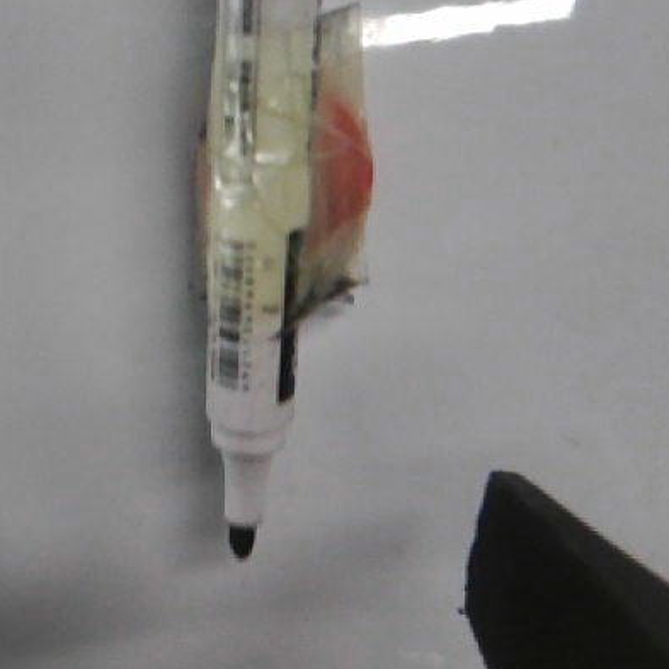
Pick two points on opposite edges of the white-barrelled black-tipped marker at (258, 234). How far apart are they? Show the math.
Real size ≈ 1.6 cm
Opposite edges: (204, 231), (304, 237)
Size in the image = √((304 − 204)² + (237 − 231)²) = 100 px
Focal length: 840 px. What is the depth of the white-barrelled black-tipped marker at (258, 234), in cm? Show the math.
Depth = focal length × real size / size in the image = 840 × 1.6 / 100 = 13.4 cm
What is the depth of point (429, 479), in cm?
16.1
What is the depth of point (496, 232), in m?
0.150
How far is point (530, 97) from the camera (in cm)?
14.5
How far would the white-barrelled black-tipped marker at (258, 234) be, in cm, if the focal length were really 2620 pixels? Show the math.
Depth = focal length × real size / size in the image = 2620 × 1.6 / 100 = 41.9 cm
